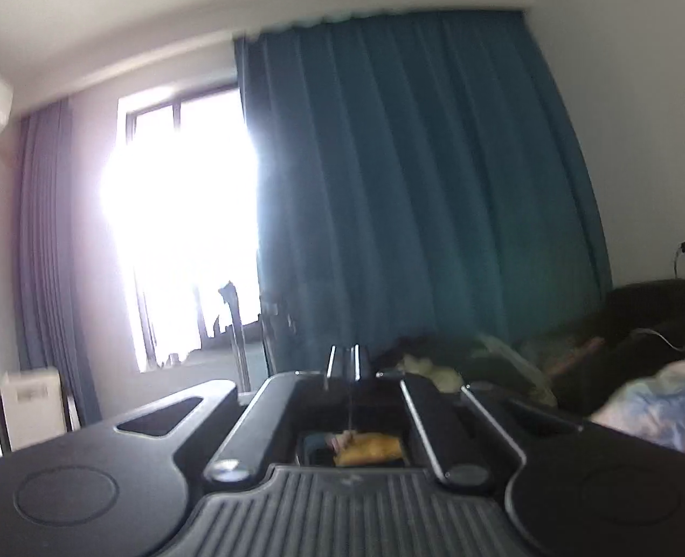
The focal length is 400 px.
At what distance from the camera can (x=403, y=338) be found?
5.591 feet

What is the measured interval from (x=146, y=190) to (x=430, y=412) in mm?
2148

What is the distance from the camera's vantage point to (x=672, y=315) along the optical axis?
3.694 feet

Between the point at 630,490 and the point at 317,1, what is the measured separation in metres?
2.198

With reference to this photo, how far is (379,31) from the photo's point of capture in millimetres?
1811

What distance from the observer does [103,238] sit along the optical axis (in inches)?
70.50

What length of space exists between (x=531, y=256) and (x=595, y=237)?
0.422m

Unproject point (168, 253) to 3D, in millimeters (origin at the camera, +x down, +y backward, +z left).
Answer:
(-119, -1873, 867)

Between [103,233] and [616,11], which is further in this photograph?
[103,233]

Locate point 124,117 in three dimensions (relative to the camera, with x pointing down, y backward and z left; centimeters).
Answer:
(-88.1, -187.6, 122.0)

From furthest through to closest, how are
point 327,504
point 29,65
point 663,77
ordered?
point 29,65
point 663,77
point 327,504

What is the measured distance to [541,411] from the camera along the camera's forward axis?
0.074 metres

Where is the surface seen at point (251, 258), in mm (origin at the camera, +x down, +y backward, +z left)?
(-89, -1809, 416)

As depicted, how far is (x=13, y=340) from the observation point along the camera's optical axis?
157.5cm

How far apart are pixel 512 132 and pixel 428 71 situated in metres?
0.523

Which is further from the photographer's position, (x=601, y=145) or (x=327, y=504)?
(x=601, y=145)

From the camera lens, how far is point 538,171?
1.769 m

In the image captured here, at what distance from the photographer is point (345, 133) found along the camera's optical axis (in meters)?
1.751

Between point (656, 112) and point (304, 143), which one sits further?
point (304, 143)

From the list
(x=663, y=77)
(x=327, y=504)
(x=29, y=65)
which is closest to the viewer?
(x=327, y=504)

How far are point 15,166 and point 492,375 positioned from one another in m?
2.656

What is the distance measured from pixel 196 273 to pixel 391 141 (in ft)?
3.651

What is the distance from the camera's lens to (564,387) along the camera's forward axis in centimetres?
125.5
